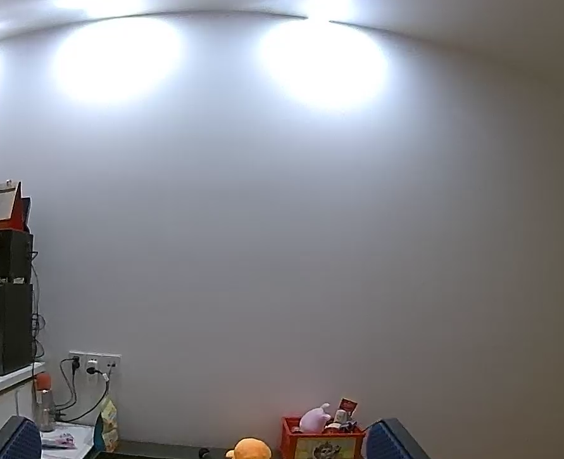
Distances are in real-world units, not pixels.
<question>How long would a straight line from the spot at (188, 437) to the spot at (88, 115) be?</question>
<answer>That's roughly 1.549 m.</answer>
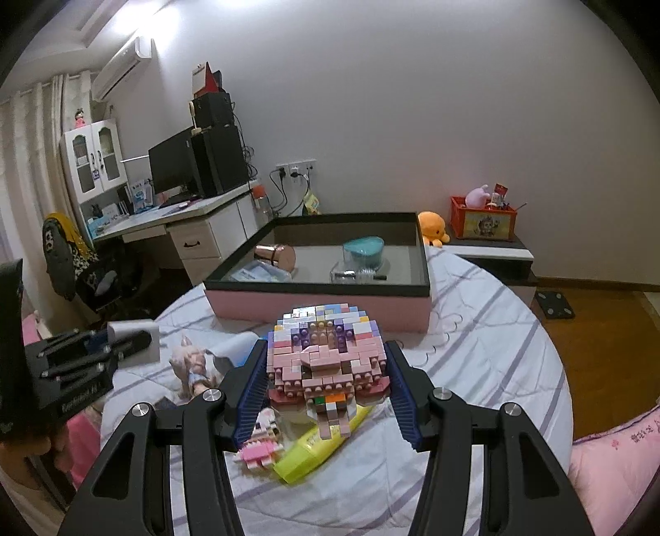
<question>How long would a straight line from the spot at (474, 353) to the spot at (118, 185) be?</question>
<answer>That's roughly 2.629 m.</answer>
